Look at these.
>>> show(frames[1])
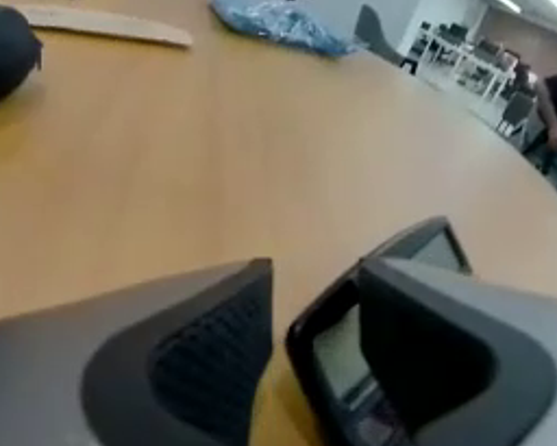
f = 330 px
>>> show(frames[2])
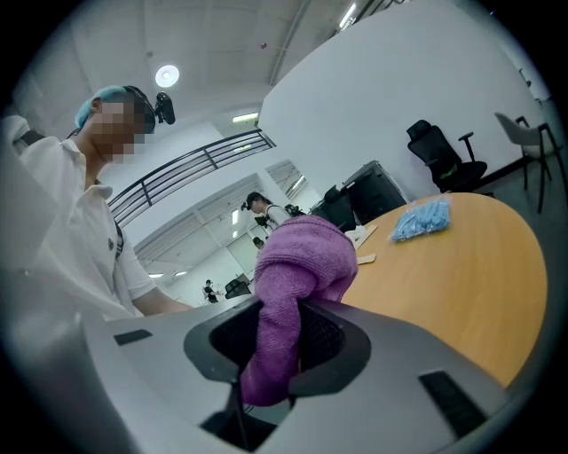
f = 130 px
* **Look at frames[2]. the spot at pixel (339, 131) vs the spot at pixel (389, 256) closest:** The spot at pixel (389, 256).
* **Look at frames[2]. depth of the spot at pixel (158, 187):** 207 centimeters.
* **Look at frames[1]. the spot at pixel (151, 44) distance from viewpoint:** 30 centimeters.
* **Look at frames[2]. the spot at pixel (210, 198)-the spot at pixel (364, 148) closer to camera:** The spot at pixel (364, 148).
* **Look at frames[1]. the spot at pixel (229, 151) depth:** 22 centimeters.
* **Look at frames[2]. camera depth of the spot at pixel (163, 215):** 191 centimeters.
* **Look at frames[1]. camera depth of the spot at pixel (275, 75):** 35 centimeters.
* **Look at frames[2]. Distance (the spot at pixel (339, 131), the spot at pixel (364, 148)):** 48 centimeters.
